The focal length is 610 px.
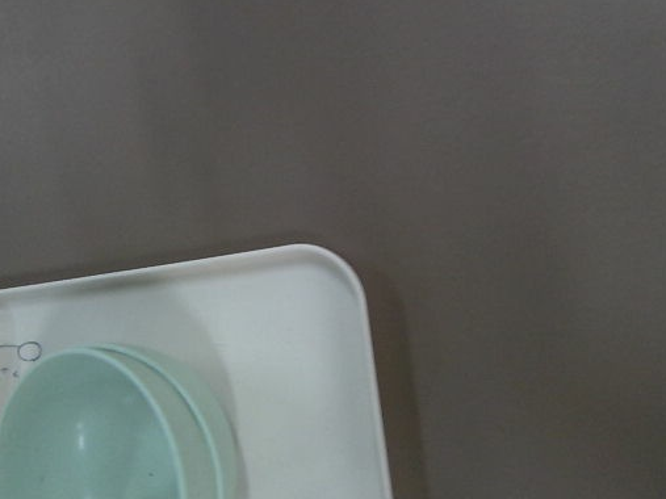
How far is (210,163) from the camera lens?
0.338 meters

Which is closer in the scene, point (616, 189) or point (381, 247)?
point (616, 189)

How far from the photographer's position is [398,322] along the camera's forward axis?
0.309 meters

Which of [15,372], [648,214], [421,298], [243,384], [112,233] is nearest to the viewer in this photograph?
[648,214]

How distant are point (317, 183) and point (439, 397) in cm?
12.5

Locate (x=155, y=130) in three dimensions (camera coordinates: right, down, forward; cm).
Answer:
(-10.3, -6.9, 34.7)

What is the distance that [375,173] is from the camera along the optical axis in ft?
1.016

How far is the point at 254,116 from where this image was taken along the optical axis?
328mm

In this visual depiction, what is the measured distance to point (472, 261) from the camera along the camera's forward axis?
0.297 m

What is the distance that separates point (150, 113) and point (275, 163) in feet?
0.277

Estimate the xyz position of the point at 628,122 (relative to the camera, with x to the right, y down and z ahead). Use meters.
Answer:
(0.132, -0.057, 0.274)

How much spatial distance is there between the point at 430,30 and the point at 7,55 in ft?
0.880

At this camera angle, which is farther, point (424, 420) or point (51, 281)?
point (51, 281)

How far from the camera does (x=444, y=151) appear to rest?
29.9 centimetres

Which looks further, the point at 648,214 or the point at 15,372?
the point at 15,372

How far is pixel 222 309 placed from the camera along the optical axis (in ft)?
1.109

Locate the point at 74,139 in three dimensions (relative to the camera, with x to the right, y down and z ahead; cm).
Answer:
(-15.8, -6.7, 36.5)

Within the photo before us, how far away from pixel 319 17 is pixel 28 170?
8.18 inches

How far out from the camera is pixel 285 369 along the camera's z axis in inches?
12.92

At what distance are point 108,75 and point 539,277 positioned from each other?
26.7 cm

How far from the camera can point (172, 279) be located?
348 millimetres

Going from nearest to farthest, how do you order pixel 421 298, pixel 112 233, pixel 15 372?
pixel 421 298 < pixel 112 233 < pixel 15 372

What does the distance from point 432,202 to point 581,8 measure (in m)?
0.111
